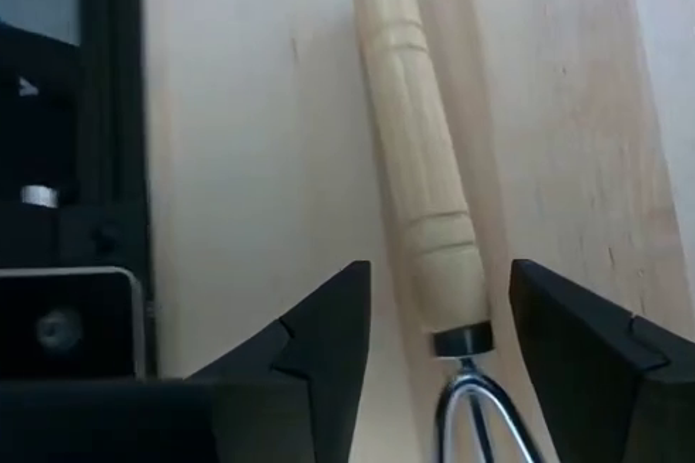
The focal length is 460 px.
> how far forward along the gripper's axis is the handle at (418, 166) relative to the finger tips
Roughly 0.020 metres.
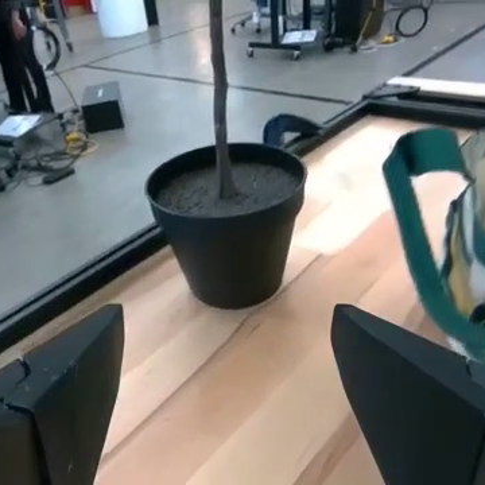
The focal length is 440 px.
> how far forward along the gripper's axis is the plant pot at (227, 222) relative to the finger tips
Roughly 0.175 metres.
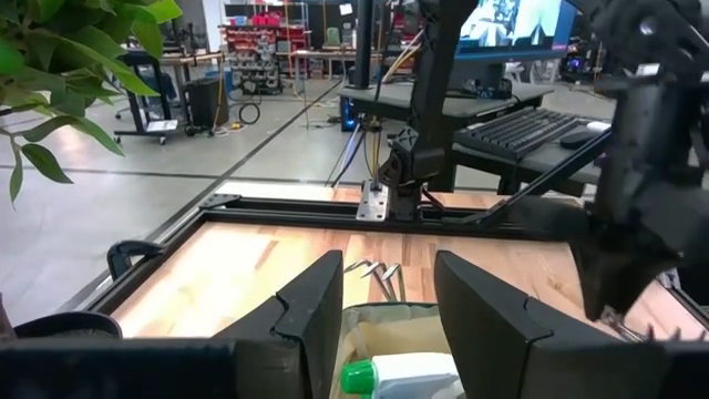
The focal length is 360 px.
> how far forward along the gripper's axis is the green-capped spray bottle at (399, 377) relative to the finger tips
Roughly 0.039 metres.
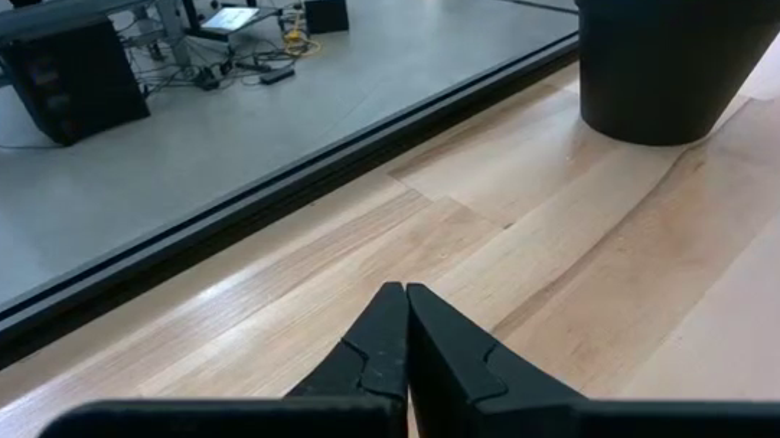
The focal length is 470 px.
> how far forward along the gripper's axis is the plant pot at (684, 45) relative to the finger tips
Roughly 0.164 metres.
